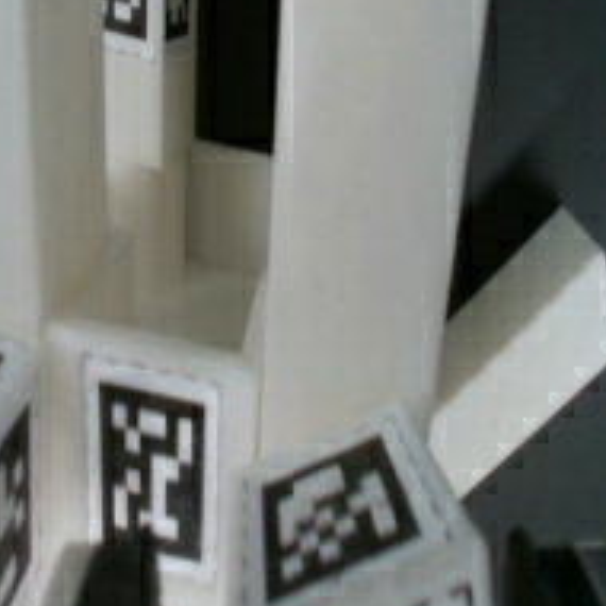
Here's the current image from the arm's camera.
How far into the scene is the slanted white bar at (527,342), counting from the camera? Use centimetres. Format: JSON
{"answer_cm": 16.5}
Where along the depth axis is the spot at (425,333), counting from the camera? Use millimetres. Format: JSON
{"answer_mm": 91}
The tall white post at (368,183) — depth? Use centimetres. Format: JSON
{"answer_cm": 8.7}
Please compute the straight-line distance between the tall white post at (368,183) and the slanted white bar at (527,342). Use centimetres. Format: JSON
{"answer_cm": 10.1}
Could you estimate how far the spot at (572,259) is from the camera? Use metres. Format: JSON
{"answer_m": 0.165}
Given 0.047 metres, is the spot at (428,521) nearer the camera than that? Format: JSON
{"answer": false}
